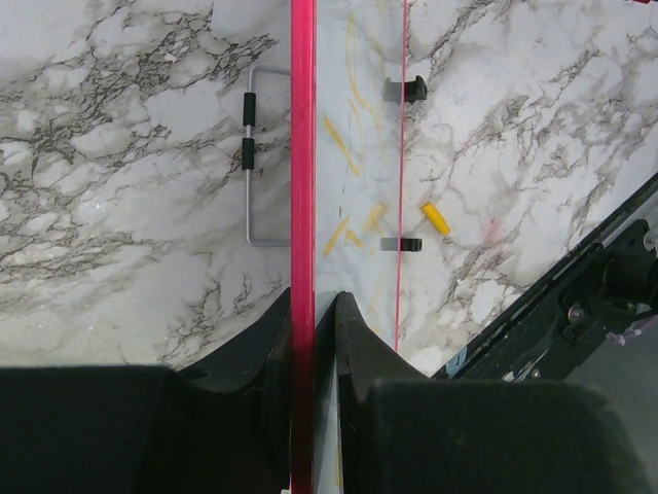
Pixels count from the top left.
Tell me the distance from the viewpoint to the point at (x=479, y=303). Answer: The camera is 472mm from the point at (x=479, y=303).
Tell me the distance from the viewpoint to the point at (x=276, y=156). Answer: The camera is 356mm from the point at (x=276, y=156).
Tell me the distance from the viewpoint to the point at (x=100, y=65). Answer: The camera is 296mm from the point at (x=100, y=65).
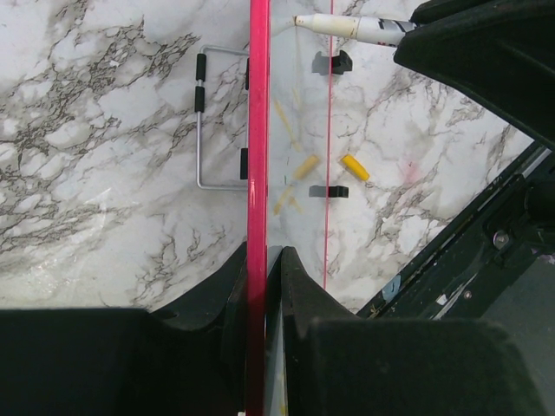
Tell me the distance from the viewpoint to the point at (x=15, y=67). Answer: The camera is 311mm from the point at (x=15, y=67).
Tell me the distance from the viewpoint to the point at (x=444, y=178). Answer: The camera is 473mm from the point at (x=444, y=178).
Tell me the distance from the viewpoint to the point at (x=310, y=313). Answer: The camera is 78mm from the point at (x=310, y=313).
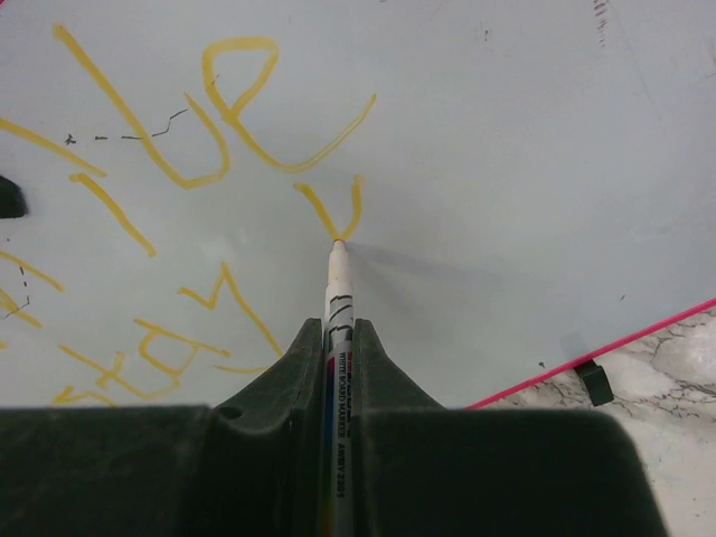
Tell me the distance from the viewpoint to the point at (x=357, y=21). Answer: The camera is 130mm from the point at (x=357, y=21).
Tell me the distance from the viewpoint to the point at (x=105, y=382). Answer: The camera is 226mm from the point at (x=105, y=382).
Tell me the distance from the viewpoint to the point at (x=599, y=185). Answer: The camera is 182mm from the point at (x=599, y=185).
